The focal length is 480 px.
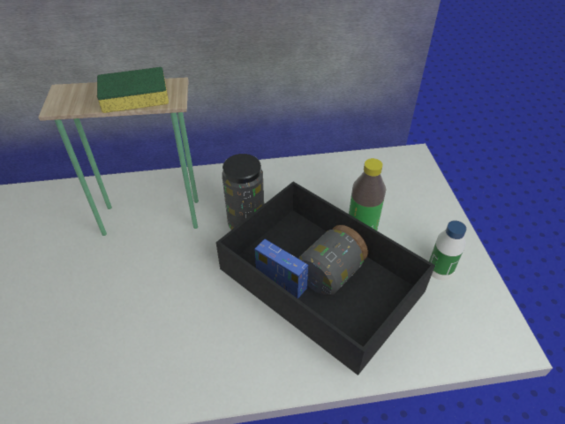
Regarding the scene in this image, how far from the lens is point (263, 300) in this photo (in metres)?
0.805

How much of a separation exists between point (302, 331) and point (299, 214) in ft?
0.844

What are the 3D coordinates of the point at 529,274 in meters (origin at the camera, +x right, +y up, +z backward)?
(0.835, -0.211, -1.625)

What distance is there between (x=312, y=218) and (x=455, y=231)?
268 millimetres

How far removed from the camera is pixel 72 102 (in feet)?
2.397

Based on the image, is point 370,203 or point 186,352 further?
point 370,203

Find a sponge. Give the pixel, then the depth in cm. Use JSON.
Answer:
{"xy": [131, 89], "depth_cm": 70.3}

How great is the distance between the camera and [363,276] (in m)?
0.844

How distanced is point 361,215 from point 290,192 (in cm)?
14.9

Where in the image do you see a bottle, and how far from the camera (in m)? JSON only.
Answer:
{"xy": [368, 194], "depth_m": 0.801}

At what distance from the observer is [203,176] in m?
1.027

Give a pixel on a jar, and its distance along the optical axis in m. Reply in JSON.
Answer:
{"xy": [334, 259], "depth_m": 0.769}

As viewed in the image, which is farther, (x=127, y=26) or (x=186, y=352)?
(x=127, y=26)

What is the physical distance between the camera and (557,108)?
7.533 feet

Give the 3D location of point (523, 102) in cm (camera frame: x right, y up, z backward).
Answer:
(117.0, 52.8, -232.6)

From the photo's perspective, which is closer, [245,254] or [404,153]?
[245,254]

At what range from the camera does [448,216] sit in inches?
37.26

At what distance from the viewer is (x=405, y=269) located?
820mm

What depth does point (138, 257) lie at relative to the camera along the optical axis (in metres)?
0.876

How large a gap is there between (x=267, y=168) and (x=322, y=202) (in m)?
0.216
